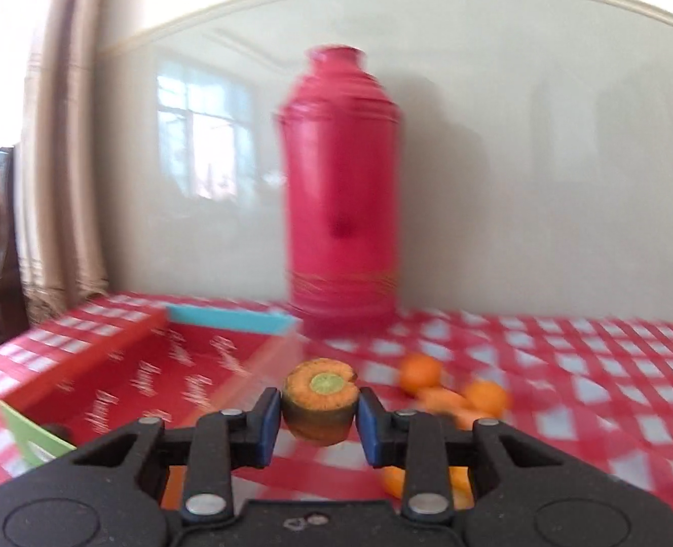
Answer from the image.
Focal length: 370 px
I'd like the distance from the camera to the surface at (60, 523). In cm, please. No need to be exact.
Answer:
approx. 4 cm
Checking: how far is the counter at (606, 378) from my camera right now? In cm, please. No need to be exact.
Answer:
approx. 31 cm
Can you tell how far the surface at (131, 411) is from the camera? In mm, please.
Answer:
approx. 282 mm
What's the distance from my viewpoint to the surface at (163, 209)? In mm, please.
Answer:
approx. 661 mm
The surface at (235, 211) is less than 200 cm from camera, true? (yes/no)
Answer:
yes
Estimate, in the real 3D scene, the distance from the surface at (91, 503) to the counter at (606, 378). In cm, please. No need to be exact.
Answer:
approx. 43 cm
